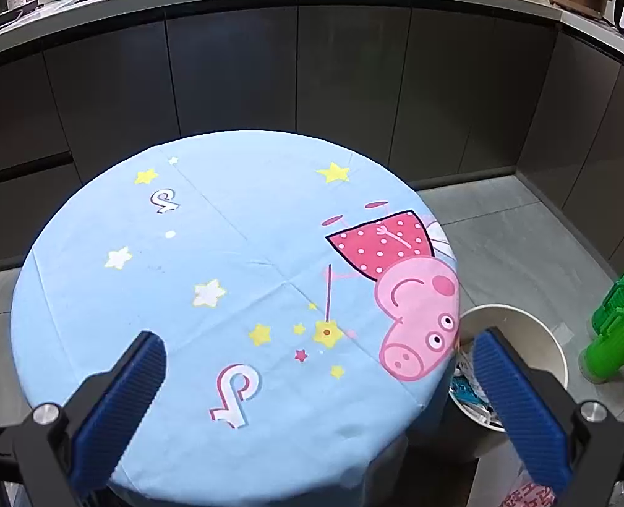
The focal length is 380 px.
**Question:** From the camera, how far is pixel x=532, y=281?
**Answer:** Around 1.14 m

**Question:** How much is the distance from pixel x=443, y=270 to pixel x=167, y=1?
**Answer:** Around 0.84 m

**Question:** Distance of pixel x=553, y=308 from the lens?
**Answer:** Around 1.06 m

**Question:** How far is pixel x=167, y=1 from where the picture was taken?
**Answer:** Around 0.71 m

